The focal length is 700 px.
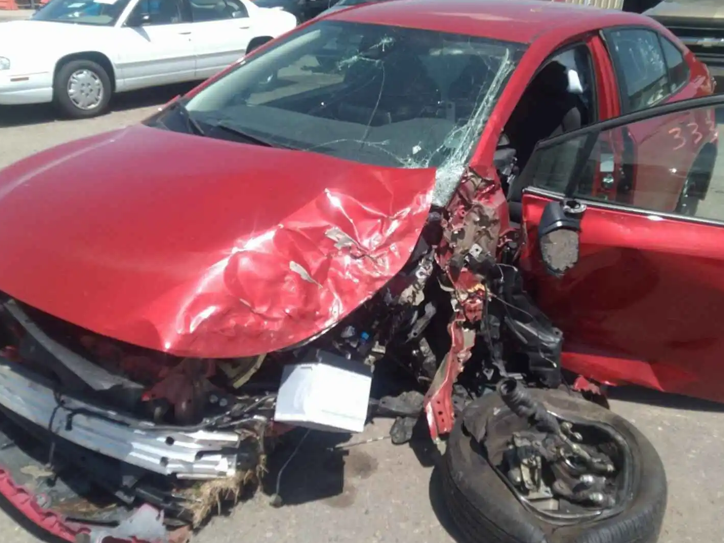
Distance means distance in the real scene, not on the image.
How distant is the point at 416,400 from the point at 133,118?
697cm

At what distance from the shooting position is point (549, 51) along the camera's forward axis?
10.5 ft

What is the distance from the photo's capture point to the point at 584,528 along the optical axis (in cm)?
223

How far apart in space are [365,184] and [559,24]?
1.54 m

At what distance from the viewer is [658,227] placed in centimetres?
270

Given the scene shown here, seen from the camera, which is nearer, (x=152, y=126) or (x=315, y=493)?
(x=315, y=493)

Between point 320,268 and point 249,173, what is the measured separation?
1.84ft

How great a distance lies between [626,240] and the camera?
2.71m

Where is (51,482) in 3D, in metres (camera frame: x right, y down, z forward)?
(-1.05, 0.71, 2.41)

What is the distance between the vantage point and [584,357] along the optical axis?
2997 millimetres

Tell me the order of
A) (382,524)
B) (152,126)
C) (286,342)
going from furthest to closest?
(152,126)
(382,524)
(286,342)

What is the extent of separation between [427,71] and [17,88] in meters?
6.23

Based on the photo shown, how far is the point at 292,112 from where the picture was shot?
3.33 meters

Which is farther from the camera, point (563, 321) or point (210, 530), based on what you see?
point (563, 321)

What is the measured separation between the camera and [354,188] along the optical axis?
8.55ft

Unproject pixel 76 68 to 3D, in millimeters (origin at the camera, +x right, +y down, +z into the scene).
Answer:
(-3330, -2376, 8278)

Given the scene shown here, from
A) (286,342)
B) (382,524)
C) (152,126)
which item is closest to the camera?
(286,342)

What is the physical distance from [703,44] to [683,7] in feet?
3.28

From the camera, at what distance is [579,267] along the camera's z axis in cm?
282

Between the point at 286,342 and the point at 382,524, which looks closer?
the point at 286,342

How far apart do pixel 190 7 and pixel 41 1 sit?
1053 inches

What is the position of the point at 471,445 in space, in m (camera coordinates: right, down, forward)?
(0.40, 0.64, 2.55)

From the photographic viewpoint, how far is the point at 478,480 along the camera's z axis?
2.39 m
